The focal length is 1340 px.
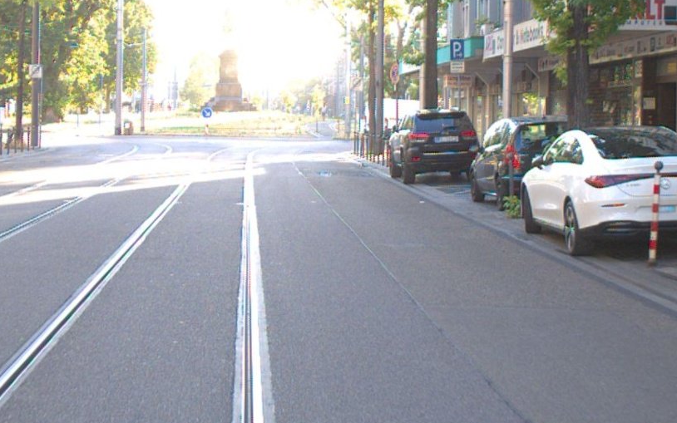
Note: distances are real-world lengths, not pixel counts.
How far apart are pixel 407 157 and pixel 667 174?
61.7ft

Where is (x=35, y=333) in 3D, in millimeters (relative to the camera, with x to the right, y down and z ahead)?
(-2151, 825, 9485)

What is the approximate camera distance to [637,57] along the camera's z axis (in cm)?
3271

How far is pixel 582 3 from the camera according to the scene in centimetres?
2018

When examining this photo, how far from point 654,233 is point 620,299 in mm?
2960

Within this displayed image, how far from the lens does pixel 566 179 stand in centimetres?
1688

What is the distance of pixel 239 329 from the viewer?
9990 millimetres

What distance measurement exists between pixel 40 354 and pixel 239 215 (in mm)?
11959

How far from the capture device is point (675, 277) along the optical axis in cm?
1419

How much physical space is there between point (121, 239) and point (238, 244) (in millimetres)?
1531

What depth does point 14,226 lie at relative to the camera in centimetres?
1834

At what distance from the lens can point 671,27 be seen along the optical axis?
29.1 m

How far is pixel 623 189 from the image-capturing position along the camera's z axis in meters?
15.8

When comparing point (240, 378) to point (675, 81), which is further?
point (675, 81)

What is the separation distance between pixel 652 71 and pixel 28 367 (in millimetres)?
25907

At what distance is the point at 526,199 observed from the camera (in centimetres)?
1979

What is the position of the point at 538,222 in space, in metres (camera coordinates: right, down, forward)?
(2.81, 0.13, 19.20)

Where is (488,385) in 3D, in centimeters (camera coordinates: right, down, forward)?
(88, 97, 807)

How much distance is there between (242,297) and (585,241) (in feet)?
20.2
